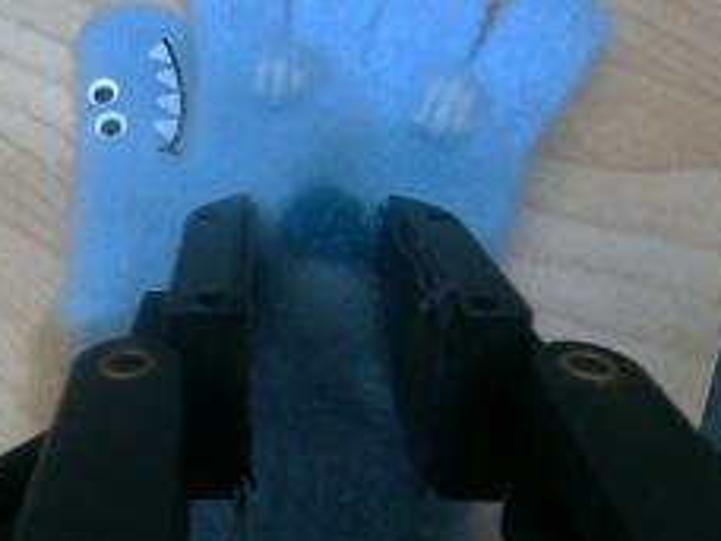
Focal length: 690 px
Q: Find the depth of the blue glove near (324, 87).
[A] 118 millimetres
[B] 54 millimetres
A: A
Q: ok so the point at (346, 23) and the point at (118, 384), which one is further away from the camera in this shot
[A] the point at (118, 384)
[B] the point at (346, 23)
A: B
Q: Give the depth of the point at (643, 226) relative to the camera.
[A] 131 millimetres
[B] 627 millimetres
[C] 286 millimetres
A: A
